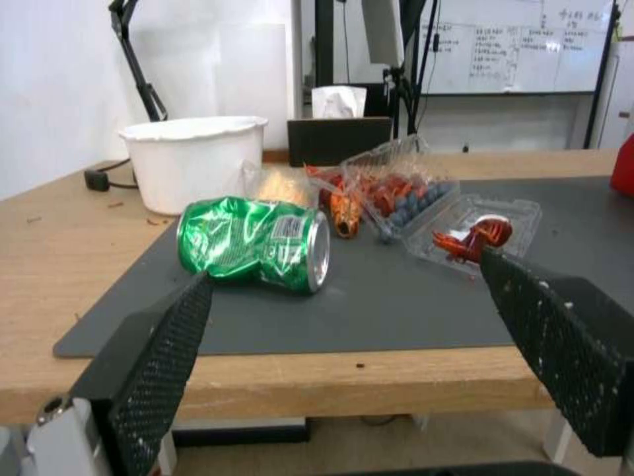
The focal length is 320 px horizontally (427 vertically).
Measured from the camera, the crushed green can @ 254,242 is 29.9 centimetres away.
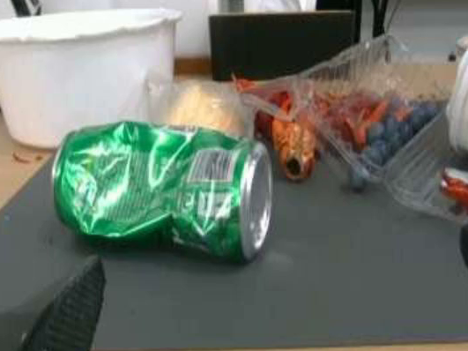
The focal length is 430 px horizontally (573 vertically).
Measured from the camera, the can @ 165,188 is 27.6 centimetres away.
